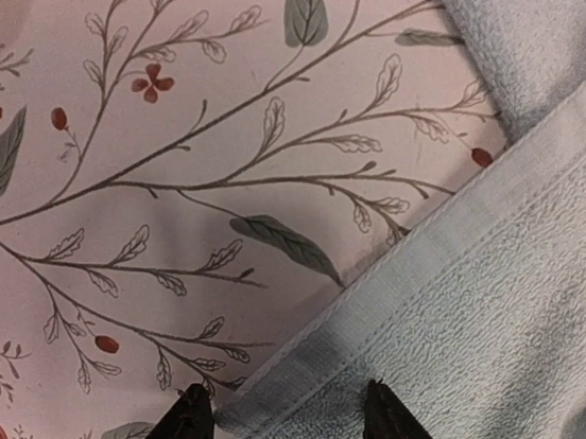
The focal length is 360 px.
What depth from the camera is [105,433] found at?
0.097m

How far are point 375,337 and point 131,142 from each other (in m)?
0.088

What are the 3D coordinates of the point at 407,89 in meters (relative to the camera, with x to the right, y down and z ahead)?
(0.034, -0.038, 0.099)

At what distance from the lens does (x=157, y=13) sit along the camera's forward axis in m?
0.095

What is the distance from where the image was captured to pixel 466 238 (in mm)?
93

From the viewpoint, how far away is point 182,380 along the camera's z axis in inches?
3.86

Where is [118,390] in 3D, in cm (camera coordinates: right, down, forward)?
(-5.5, 5.5, 9.7)

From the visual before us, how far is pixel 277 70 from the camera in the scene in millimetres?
97

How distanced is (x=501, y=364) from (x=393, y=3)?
118 mm

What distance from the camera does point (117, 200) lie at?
0.314 feet

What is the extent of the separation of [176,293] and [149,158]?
39 millimetres

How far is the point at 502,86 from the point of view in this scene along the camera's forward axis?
3.78 inches

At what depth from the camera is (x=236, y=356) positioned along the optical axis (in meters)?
0.099

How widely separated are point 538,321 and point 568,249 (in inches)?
0.96

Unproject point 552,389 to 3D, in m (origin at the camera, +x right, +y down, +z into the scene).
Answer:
(0.086, 0.056, 0.090)

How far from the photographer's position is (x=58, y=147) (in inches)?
3.71

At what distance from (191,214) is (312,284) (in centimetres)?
3.9

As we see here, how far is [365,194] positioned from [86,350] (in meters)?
0.098
